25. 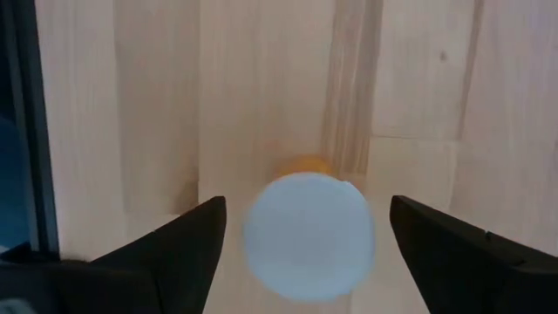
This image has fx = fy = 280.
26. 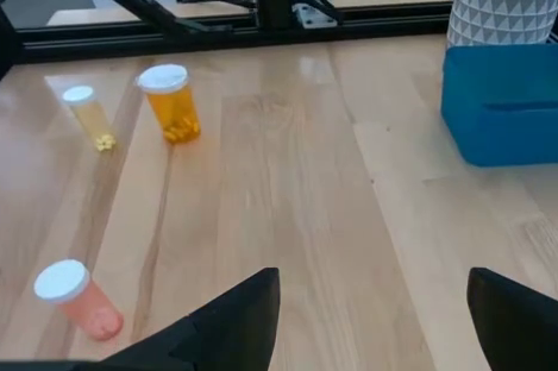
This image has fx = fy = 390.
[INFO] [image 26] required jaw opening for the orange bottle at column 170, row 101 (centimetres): 3.9
